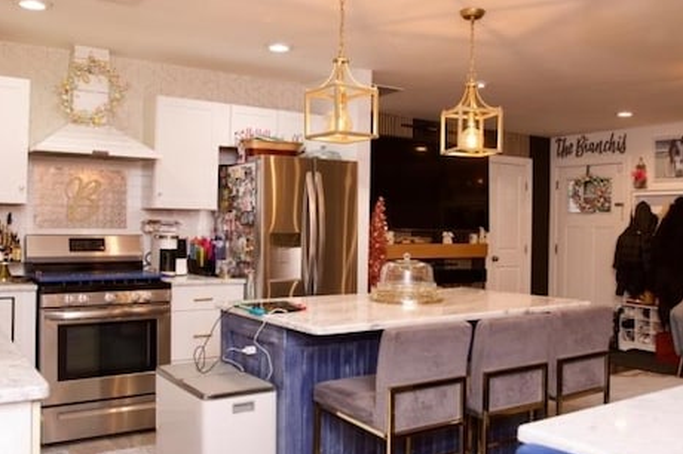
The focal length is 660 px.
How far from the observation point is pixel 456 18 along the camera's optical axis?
12.0 ft

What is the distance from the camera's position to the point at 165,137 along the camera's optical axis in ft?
15.3

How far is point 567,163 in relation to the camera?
801 centimetres

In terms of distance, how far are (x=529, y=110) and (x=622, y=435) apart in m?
5.44

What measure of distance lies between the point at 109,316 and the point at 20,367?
8.08 ft

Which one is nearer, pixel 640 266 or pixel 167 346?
pixel 167 346

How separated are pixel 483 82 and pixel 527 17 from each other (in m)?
1.52

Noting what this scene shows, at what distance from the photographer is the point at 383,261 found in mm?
5600

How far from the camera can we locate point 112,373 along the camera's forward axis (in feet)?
13.5

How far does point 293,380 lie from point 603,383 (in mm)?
1496

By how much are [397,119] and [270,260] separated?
293cm

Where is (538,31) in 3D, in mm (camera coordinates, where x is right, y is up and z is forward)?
(1158, 1149, 3875)

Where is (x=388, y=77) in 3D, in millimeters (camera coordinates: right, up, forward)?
(364, 1159, 5142)

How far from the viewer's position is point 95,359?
407cm

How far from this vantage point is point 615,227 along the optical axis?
7411mm

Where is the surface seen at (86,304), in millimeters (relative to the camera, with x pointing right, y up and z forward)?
(-1528, -468, 4024)

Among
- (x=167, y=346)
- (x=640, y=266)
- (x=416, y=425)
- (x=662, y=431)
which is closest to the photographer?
(x=662, y=431)

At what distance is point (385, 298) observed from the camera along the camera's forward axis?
3.23m

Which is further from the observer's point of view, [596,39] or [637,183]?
[637,183]

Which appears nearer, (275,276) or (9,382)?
(9,382)

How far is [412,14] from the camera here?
3610mm

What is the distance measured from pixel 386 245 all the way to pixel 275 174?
1.90 meters

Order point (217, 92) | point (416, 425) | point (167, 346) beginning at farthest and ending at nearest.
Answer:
1. point (217, 92)
2. point (167, 346)
3. point (416, 425)
